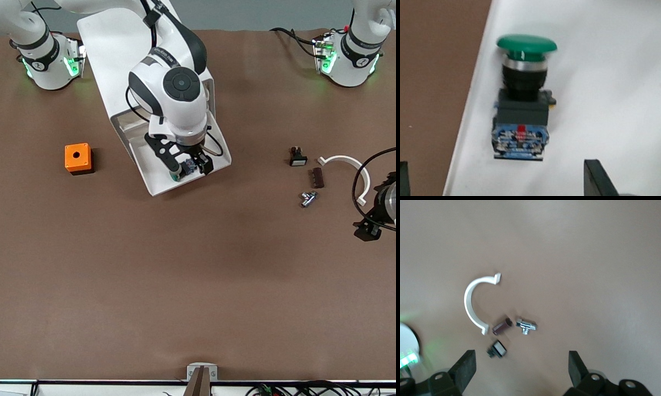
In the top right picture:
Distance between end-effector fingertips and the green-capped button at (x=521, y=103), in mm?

approx. 50 mm

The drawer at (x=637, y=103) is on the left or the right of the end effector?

right

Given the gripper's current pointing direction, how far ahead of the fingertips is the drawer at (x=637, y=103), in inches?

approx. 2.5 in

